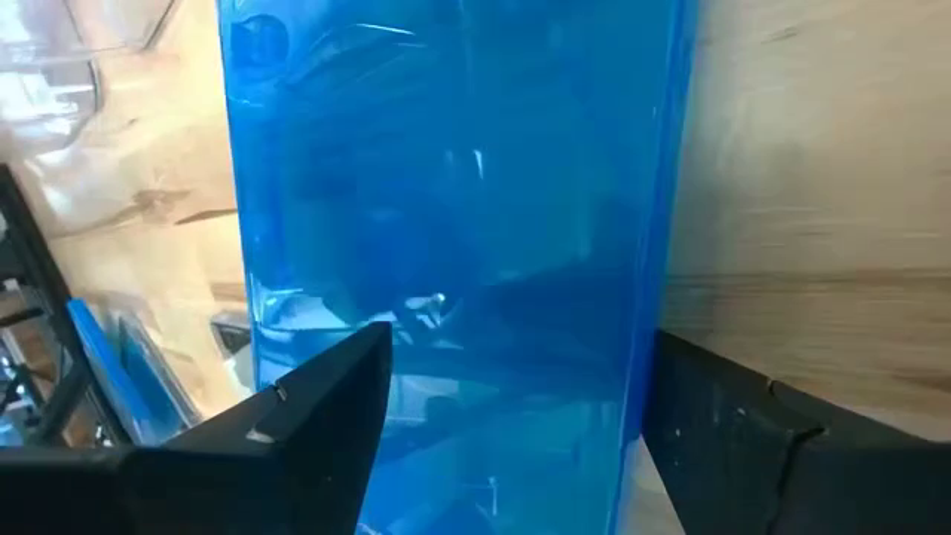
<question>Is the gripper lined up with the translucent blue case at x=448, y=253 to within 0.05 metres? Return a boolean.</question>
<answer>True</answer>
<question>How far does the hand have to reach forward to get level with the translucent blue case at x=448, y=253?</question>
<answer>About 25 millimetres</answer>
